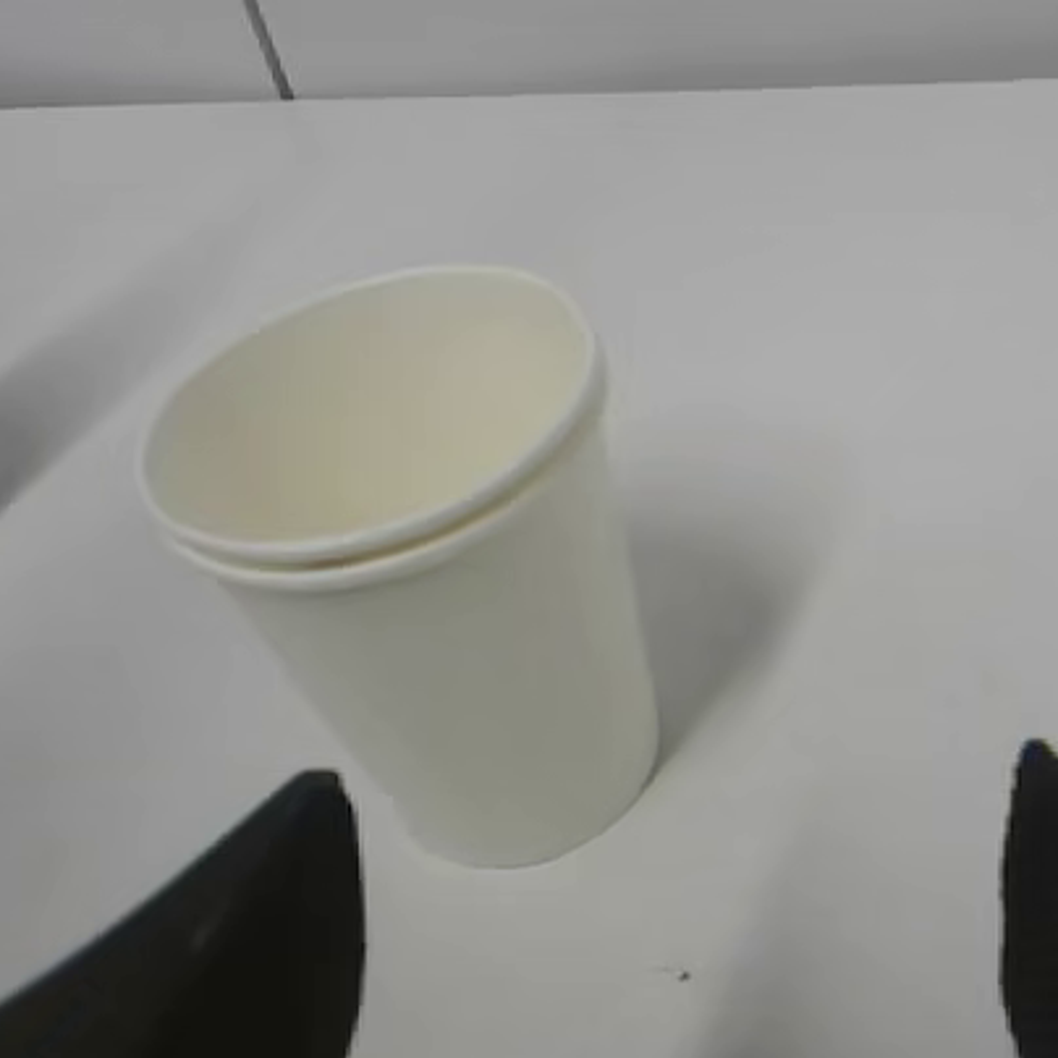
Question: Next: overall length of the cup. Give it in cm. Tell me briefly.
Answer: 10.6 centimeters.

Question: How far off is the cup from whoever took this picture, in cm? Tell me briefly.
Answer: 19.0 centimeters from the camera.

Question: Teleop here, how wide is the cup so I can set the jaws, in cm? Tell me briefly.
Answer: I'd estimate 6.4 centimeters.

